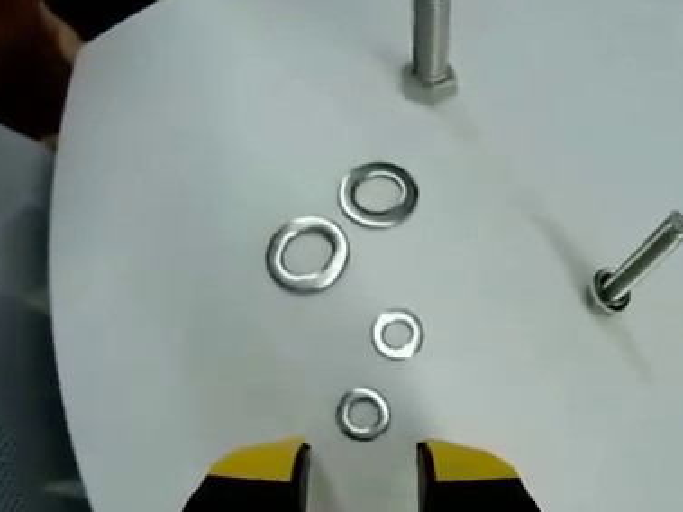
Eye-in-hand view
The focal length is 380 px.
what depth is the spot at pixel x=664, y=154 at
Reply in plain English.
Along the camera's viewing axis, the spot at pixel x=664, y=154 is 166mm out.
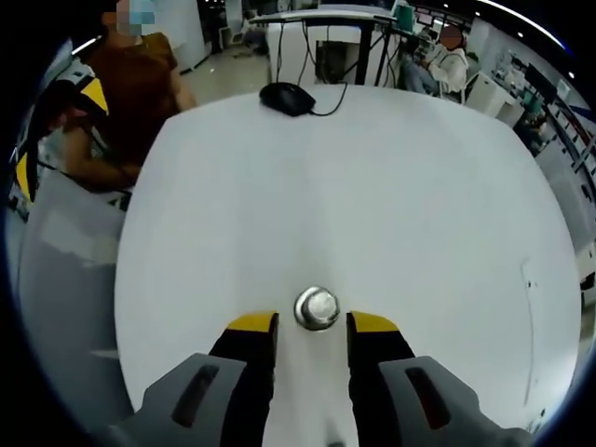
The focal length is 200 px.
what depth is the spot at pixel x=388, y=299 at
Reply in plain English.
Along the camera's viewing axis, the spot at pixel x=388, y=299 is 160mm out.
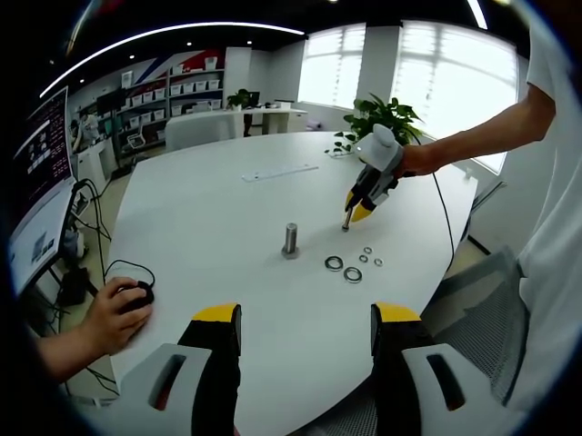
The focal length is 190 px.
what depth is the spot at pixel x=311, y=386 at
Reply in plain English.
Along the camera's viewing axis, the spot at pixel x=311, y=386 is 180mm out.
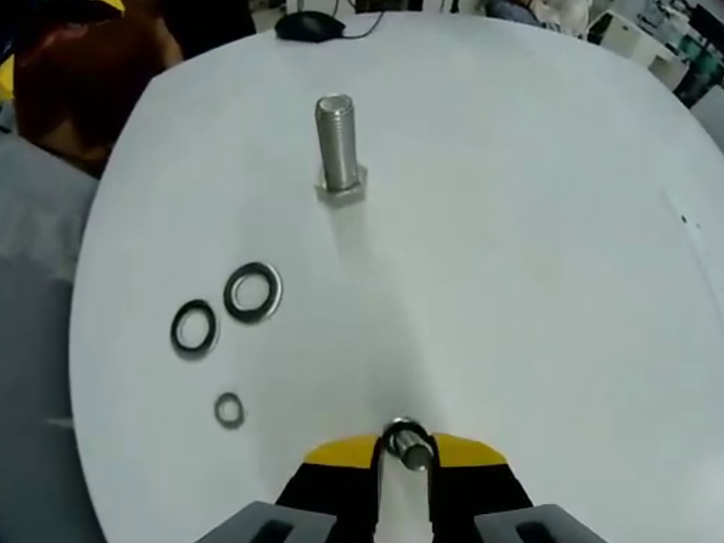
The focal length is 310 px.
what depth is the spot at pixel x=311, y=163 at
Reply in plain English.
Along the camera's viewing axis, the spot at pixel x=311, y=163 is 205mm out.
